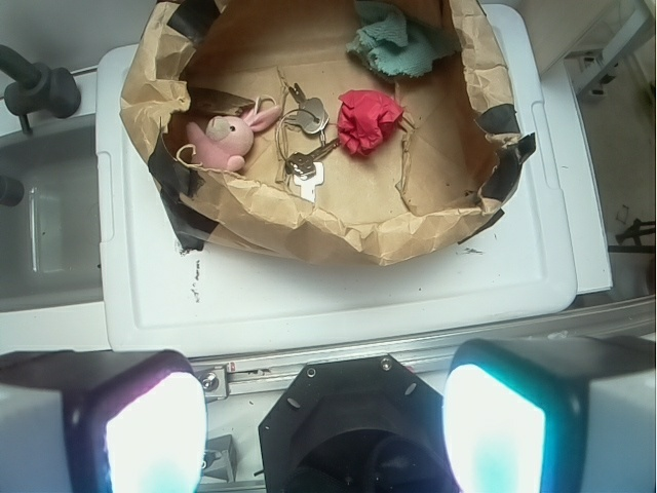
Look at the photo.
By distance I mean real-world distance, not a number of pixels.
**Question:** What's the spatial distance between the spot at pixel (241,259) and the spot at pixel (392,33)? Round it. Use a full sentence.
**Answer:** Measured in 3D, the distance from the spot at pixel (241,259) to the spot at pixel (392,33) is 9 in.

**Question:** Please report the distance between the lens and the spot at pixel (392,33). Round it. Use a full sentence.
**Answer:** The spot at pixel (392,33) has a depth from the camera of 11 in.

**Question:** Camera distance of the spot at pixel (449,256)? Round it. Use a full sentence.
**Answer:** Judging by eye, the spot at pixel (449,256) is 12 in from the camera.

